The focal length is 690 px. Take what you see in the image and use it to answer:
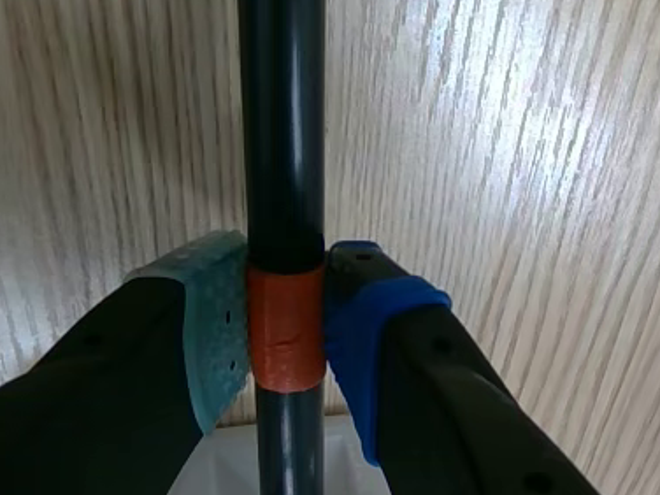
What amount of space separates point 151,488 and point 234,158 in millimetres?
56

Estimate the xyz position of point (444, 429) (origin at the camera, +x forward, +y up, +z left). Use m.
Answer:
(0.070, -0.019, -0.012)

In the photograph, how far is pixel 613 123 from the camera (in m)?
0.131

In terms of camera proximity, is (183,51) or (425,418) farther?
(183,51)

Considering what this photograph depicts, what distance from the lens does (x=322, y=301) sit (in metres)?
0.103

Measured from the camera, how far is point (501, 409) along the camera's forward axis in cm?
7.1

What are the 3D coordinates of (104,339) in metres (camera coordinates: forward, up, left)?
(0.081, -0.011, 0.026)

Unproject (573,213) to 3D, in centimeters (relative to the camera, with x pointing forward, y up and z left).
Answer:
(14.1, 0.7, -5.0)

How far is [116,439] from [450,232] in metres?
0.080

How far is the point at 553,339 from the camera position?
15.9 centimetres

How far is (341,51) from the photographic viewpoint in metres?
0.114

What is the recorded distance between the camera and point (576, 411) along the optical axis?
174 mm

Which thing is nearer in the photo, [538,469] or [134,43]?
[538,469]

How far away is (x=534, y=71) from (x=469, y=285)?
0.152ft

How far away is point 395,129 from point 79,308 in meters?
0.067

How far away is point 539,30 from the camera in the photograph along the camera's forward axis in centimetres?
11.9

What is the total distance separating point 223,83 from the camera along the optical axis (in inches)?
4.44

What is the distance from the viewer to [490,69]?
0.121 metres

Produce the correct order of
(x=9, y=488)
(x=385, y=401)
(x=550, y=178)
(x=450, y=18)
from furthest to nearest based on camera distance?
(x=550, y=178), (x=450, y=18), (x=385, y=401), (x=9, y=488)

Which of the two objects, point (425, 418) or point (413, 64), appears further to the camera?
point (413, 64)

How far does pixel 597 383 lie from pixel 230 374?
105 mm

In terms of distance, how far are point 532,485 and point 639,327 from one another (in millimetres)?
113

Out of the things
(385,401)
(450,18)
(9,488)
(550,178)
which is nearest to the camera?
(9,488)
